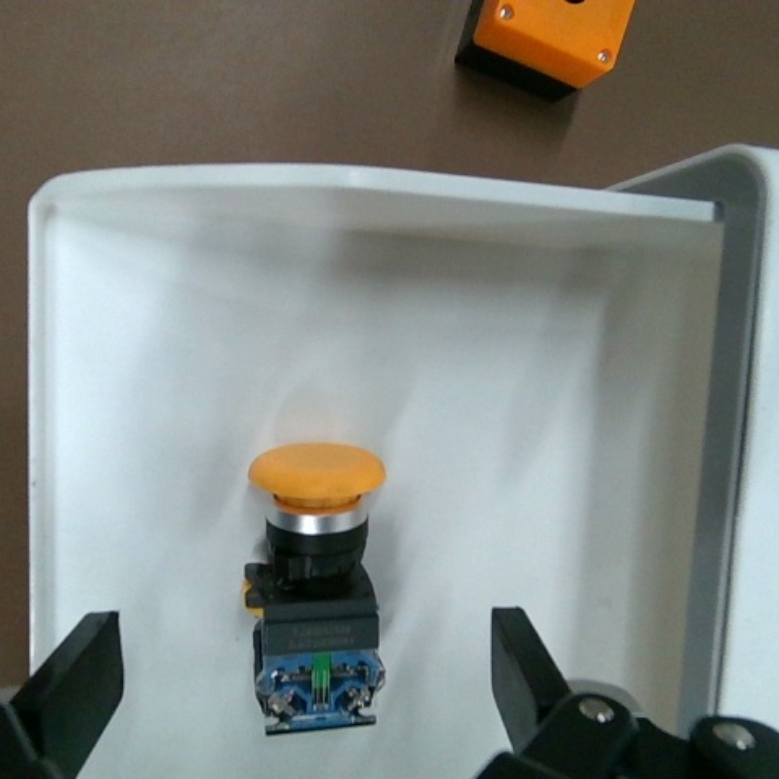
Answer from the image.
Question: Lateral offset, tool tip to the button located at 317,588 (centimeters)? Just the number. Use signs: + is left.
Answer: -0.2

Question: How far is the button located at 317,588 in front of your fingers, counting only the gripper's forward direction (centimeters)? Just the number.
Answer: 1.4

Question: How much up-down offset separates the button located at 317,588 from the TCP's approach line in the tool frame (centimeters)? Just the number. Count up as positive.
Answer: +0.3

